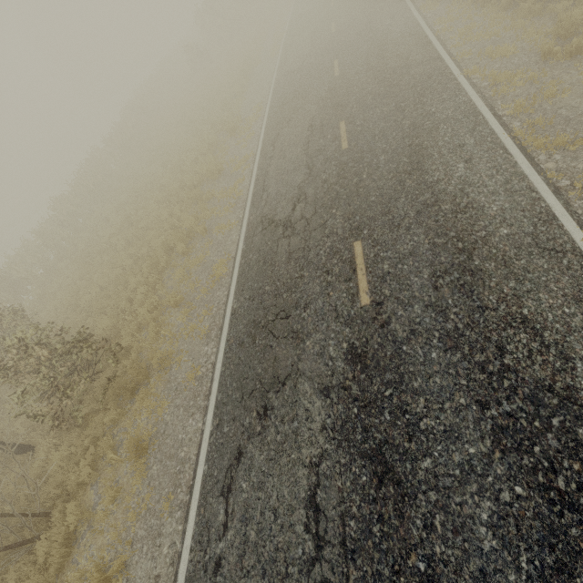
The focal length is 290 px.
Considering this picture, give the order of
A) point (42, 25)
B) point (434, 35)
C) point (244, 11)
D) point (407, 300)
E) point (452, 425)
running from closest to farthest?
point (452, 425) → point (407, 300) → point (434, 35) → point (244, 11) → point (42, 25)

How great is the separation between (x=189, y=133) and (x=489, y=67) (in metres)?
16.3

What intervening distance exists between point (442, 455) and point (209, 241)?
8957 mm

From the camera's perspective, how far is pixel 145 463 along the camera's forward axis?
21.5 feet

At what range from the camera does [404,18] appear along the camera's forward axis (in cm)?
1282

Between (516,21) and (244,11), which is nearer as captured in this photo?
(516,21)

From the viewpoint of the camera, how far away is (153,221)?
529 inches

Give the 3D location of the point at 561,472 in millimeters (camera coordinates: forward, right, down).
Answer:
(3492, 3236, 2166)

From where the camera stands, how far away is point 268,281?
7.61m

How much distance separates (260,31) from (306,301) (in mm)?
28126

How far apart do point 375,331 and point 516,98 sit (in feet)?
24.1

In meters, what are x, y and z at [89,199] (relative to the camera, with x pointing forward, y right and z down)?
(20.02, -13.85, -6.29)

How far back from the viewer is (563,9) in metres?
8.26

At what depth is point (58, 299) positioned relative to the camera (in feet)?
44.8

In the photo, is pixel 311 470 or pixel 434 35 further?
pixel 434 35

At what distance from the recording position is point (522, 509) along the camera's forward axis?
136 inches

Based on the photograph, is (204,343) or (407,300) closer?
(407,300)

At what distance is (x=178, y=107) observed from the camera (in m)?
23.2

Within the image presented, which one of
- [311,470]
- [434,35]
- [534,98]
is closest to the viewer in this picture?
[311,470]

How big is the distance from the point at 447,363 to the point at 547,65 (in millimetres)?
8745

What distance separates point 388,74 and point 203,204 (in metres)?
8.37

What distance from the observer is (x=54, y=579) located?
6.04m
